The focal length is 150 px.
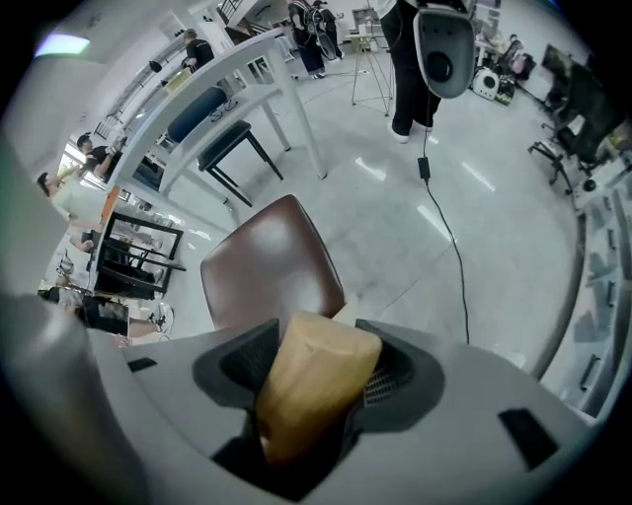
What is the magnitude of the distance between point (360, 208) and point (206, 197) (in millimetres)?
1447

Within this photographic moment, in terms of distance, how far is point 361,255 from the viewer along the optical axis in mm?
691

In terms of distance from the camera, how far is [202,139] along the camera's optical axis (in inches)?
16.40

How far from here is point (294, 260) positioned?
0.32 metres

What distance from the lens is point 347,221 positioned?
76.1 cm

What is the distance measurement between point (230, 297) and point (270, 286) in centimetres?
12.9

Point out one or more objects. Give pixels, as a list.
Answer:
- white table (247,68)

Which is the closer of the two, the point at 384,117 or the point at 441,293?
the point at 441,293

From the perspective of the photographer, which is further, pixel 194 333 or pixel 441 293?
pixel 194 333

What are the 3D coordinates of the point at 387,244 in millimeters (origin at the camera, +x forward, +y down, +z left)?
(671, -25, -335)

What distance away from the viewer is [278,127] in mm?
883

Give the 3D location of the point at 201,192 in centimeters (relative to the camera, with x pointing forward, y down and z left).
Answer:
(131.3, -60.9, 123.7)

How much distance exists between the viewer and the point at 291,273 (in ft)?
1.04

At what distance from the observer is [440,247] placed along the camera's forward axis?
1.934 ft

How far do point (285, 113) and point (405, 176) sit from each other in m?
1.51

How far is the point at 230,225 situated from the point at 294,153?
0.74 metres

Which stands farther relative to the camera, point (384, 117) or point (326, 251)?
point (384, 117)

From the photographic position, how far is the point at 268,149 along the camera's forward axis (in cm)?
116.1
